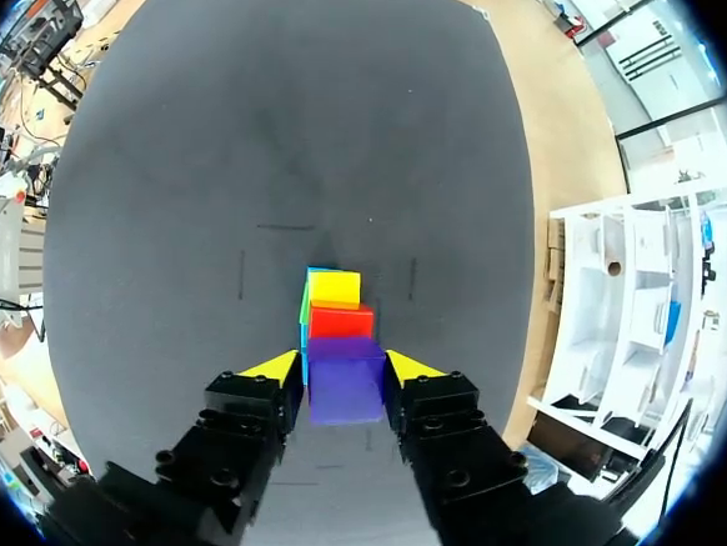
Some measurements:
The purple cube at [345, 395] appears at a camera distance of 9.9 cm.
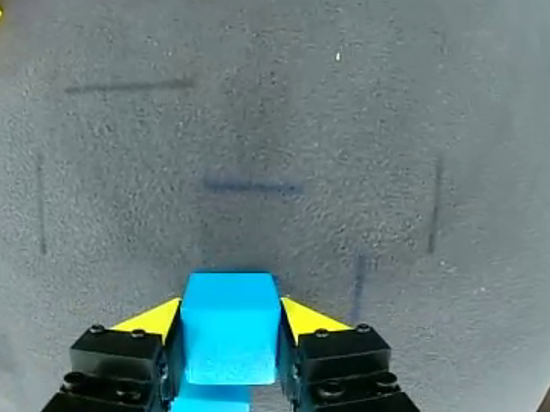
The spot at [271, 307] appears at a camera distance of 9.3 cm.
